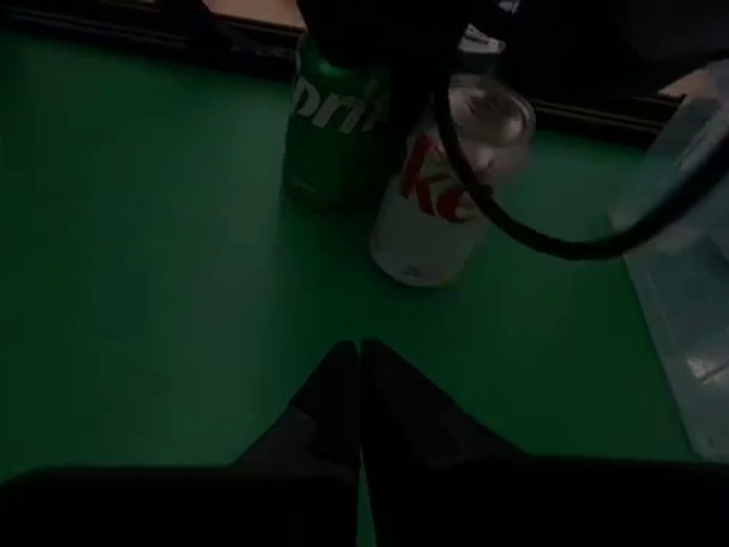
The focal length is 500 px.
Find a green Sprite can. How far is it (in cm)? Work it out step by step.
Location: (339, 157)
Endpoints: (289, 118), (387, 132)
Size in the image = sqrt((387 - 289)^2 + (132 - 118)^2) = 99 px
Physical size ≈ 6.3 cm
Distance from the camera = focal length * physical size / size in the image = 500 * 6.3 / 99 = 31.8 cm
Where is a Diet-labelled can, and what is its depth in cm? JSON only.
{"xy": [433, 225], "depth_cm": 28.3}
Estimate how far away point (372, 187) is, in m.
0.360
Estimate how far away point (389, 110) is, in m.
0.296
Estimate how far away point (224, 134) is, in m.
0.408
